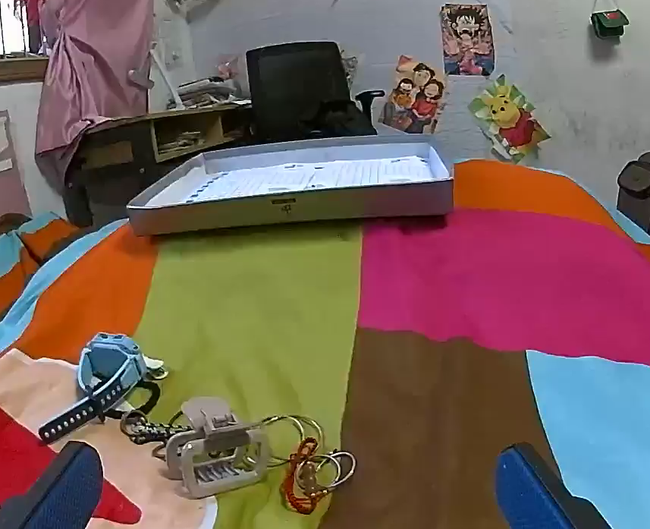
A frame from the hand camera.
Question: If I'm looking through this camera, how far away is pixel column 246, row 391 (cm)? Reply in plain English.
Answer: Roughly 34.8 cm.

Question: Estimate the distance from the camera to pixel column 468, row 44. (Unit: cm) Reply in plain English.
Answer: I'd say 206.4 cm.

Question: Estimate the distance from the camera to pixel column 634, row 500. (Unit: cm) Reply in plain English.
Answer: Its depth is about 19.6 cm.

Question: checking depth order, pixel column 107, row 406 or pixel column 203, row 44 nearer the camera? Reply in plain English.
Answer: Pixel column 107, row 406 is nearer.

Question: Depth estimate for pixel column 477, row 40, please. (Unit: cm) Reply in plain English.
Answer: It's about 204.3 cm away.

Question: Depth of pixel column 360, row 296 from the viewer (cm)? Reply in plain English.
Answer: 40.2 cm or so.

